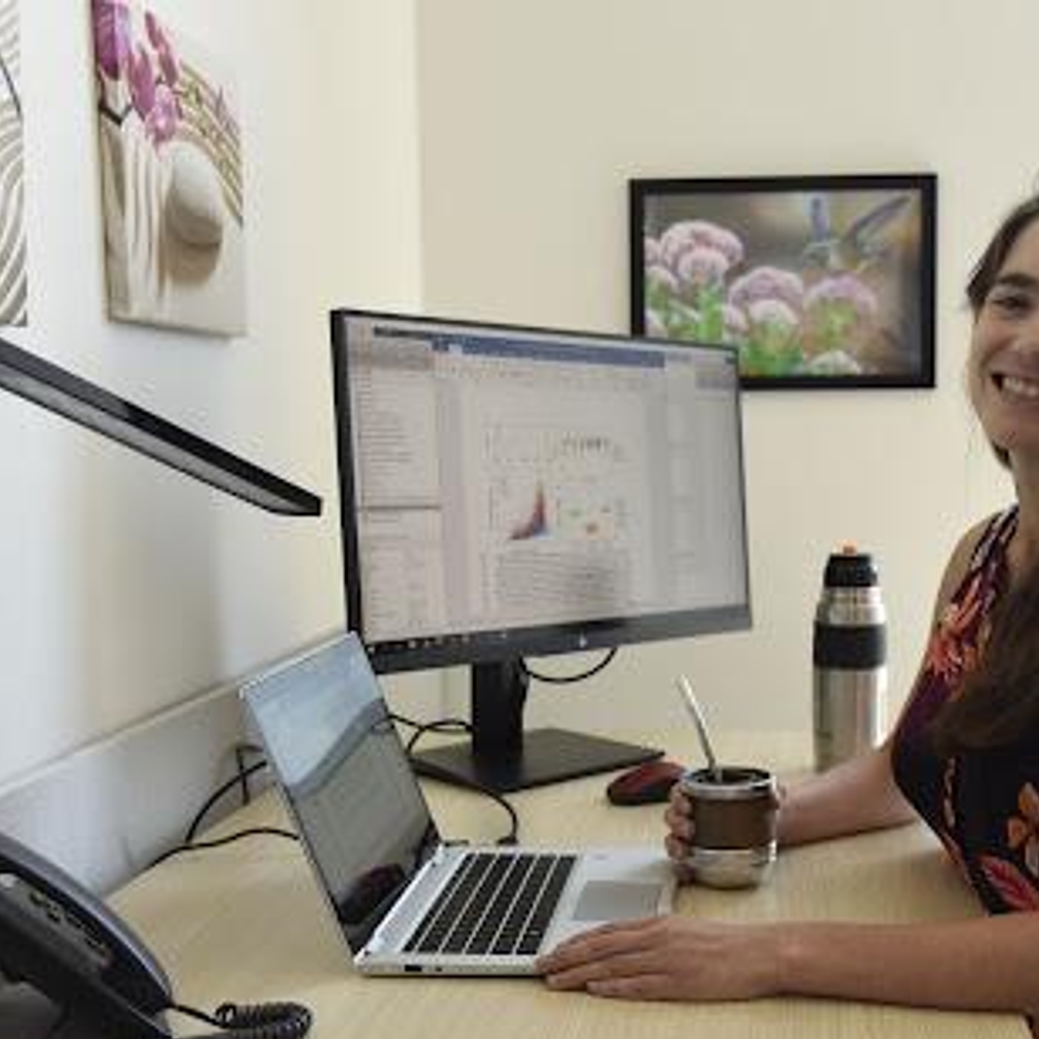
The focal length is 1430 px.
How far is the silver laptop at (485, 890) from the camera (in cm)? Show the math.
Endpoints: (353, 633), (501, 976)
Physical span ≈ 29.3 cm
Span in pixels = sqrt((501 - 353)^2 + (976 - 633)^2) = 374 px
Distance from the camera = focal length * physical span / span in pixels = 1430 * 29.3 / 374 = 112.0 cm
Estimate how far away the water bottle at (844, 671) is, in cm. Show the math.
Endpoints: (850, 545), (848, 760)
Physical span ≈ 25.5 cm
Span in pixels = sqrt((850 - 848)^2 + (760 - 545)^2) = 215 px
Distance from the camera = focal length * physical span / span in pixels = 1430 * 25.5 / 215 = 169.6 cm
